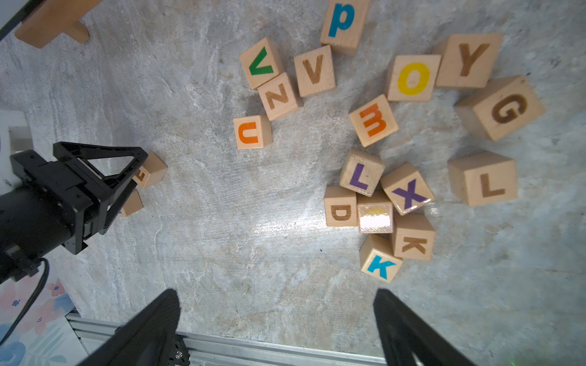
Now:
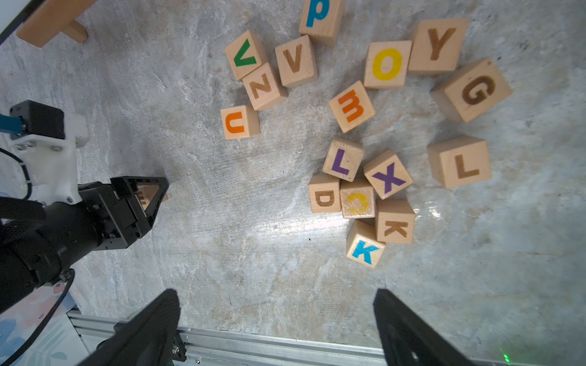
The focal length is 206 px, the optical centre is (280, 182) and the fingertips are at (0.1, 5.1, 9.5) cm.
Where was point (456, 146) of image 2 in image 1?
[482, 164]
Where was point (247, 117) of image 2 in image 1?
[262, 128]
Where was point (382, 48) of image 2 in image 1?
[409, 62]
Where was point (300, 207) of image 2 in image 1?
[312, 218]
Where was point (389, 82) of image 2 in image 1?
[415, 97]
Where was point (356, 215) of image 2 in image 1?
[374, 230]
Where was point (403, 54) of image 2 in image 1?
[431, 69]
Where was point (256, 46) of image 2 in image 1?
[273, 54]
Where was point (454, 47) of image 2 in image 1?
[486, 64]
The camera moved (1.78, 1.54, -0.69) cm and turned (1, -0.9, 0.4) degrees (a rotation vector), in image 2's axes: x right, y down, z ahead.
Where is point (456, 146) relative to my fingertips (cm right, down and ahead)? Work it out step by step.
Same point in image 1: (482, 164)
Lens distortion: small
With the camera's turn undone = (482, 164) rotated by (-1, 0.9, -0.4) degrees = (488, 166)
Parallax in x = 488 - 456 = 32 px
Pixels from centre = 488 - 280 = 208 px
Depth = (focal length × move right - pixels from centre × move ahead) / parallax = (206 × 1.78 - 208 × (-0.69)) / 32 = (366.68 - (-143.52)) / 32 = 510.2 / 32 = 15.9 cm
Right of the camera ≈ 13.7 cm
Down from the camera ≈ -2.7 cm
From the fingertips = (right, down, depth) - fingertips = (13.7, -2.7, 15.9) - (0.1, 5.1, 9.5) = (13.6, -7.8, 6.4) cm
Would closing now pinch that exact spot? no
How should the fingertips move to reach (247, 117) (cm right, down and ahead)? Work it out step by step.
Same point in image 1: (262, 128)
Lens distortion: small
With the camera's turn undone = (262, 128) rotated by (-1, 0.9, -0.4) degrees = (265, 132)
Parallax in x = 265 - 247 = 18 px
Pixels from centre = 265 - 280 = -15 px
Depth = (focal length × move right - pixels from centre × move ahead) / parallax = (206 × 1.78 - (-15) × (-0.69)) / 18 = (366.68 - 10.35) / 18 = 356.33 / 18 = 19.8 cm
Right of the camera ≈ -3.1 cm
Down from the camera ≈ -5.8 cm
From the fingertips = (right, down, depth) - fingertips = (-3.1, -5.8, 19.8) - (0.1, 5.1, 9.5) = (-3.2, -10.9, 10.3) cm
Would closing now pinch that exact spot? no
